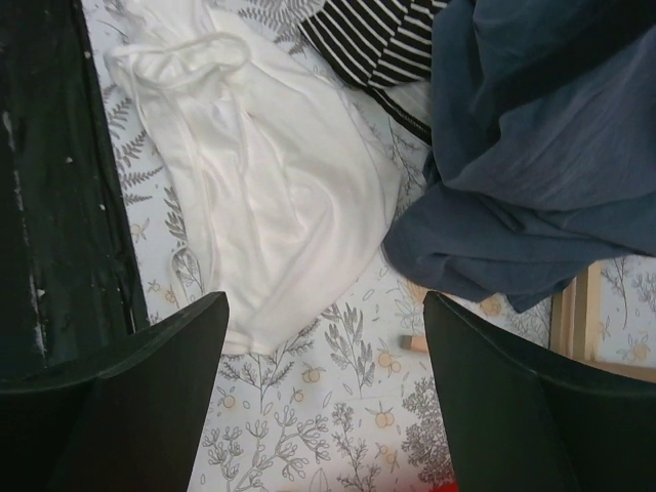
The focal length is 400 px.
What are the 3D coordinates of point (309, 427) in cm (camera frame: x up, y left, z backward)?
(-14.0, 1.5, -31.8)

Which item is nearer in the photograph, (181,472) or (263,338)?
(181,472)

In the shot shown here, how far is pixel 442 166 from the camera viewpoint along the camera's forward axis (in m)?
0.303

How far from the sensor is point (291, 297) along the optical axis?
32.3 centimetres

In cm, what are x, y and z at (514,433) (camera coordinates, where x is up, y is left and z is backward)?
(-3.5, -3.6, -7.7)

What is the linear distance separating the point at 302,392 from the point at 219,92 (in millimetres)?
255

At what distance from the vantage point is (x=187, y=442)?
0.108m

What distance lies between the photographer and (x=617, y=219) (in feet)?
0.993

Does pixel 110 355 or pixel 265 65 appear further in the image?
pixel 265 65

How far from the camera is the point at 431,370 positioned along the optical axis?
1.105 ft

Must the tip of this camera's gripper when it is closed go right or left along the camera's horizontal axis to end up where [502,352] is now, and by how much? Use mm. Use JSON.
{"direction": "right", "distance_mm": 40}

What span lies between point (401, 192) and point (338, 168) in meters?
0.067

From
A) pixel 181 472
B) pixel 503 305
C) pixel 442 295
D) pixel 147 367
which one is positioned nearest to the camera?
pixel 147 367

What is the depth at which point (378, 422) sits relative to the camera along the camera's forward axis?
32.4 centimetres

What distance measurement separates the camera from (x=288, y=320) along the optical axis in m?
0.321

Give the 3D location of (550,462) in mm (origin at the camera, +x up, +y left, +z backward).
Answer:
(-35, -37, -65)

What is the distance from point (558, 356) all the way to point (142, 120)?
33.0 centimetres

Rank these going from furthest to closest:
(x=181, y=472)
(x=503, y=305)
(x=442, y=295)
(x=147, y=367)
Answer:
(x=503, y=305) > (x=442, y=295) > (x=181, y=472) > (x=147, y=367)

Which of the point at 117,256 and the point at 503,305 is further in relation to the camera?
the point at 503,305

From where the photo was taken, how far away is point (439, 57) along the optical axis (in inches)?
11.84

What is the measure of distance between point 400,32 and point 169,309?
0.293 m

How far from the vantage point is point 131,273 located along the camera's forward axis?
1.077 feet

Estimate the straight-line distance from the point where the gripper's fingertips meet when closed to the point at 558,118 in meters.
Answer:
0.137

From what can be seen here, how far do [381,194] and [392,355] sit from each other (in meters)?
0.135

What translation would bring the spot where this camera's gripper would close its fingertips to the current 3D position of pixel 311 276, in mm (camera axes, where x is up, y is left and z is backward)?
(-2, 13, -182)

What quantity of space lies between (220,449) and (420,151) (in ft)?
1.003

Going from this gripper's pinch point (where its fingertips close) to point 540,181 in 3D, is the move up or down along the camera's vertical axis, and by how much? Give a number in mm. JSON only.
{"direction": "up", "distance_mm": 59}
